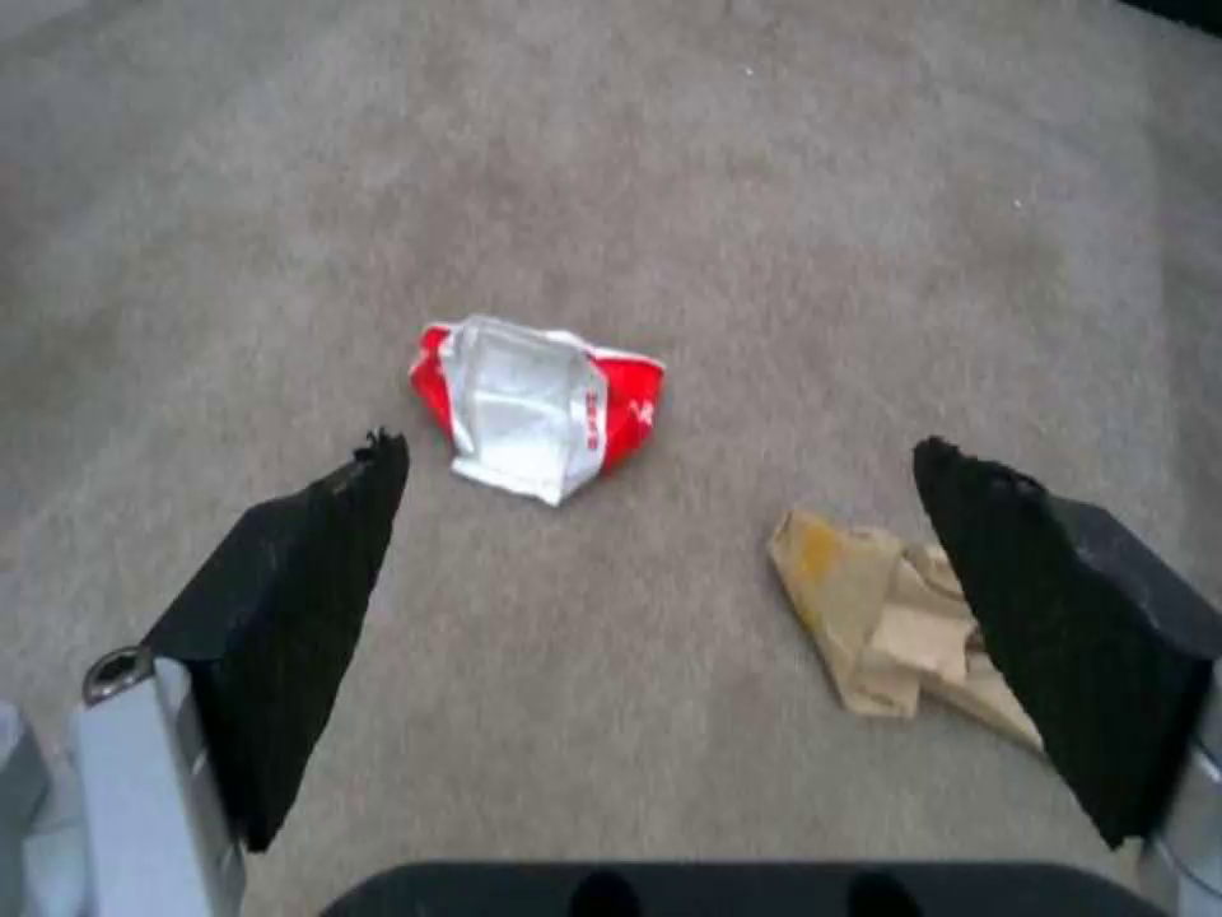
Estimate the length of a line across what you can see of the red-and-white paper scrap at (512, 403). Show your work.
Real size ≈ 14.1 cm
Endpoints: (410, 371), (642, 444)
Size in pixels = √((642 - 410)² + (444 - 371)²) = 243 px
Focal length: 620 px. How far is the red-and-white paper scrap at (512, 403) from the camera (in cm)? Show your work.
Distance = focal length × real size / size in pixels = 620 × 14.1 / 243 = 36.0 cm
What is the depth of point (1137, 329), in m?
0.510
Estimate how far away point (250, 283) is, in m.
0.433
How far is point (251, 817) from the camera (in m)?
0.077
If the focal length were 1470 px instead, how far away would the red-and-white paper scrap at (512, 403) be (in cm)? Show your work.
Distance = focal length × real size / size in pixels = 1470 × 14.1 / 243 = 85.3 cm
